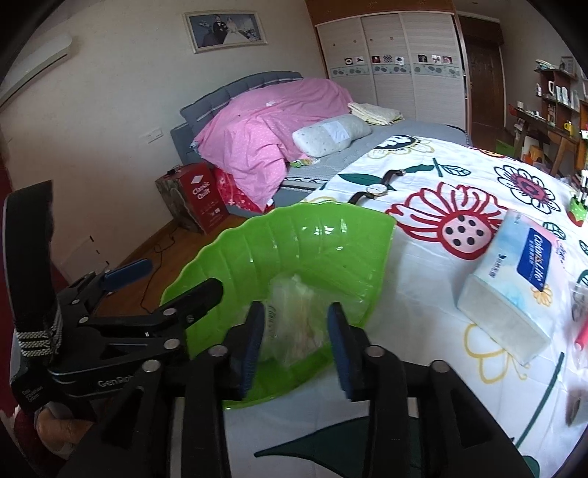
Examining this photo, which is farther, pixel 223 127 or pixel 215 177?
pixel 215 177

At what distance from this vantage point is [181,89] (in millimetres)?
1549

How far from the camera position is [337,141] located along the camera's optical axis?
1384 mm

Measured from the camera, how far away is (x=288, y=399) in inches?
5.58

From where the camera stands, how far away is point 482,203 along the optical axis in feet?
0.749

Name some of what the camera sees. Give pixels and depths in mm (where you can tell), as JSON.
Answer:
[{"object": "wristwatch", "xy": [374, 189], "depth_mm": 307}, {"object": "green leaf-shaped bowl", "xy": [294, 239], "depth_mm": 249}, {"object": "clear plastic bag", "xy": [297, 316]}]

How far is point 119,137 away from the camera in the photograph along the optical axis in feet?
4.257

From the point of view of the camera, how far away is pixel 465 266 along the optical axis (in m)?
0.179

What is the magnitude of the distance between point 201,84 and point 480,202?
8.055ft

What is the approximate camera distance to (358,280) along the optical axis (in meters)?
0.193

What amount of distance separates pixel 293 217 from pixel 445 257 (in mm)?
170

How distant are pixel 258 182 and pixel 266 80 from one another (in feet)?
5.396

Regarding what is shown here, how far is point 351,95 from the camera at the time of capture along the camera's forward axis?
10.026ft

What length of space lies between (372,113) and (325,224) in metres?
2.204

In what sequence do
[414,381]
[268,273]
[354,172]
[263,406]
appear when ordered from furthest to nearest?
[354,172], [268,273], [263,406], [414,381]

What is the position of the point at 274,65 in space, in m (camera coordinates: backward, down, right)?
(-2.220, -2.399, -0.263)

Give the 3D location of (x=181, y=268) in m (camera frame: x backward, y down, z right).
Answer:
(-1.498, 0.135, -0.819)

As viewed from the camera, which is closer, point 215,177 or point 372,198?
point 372,198
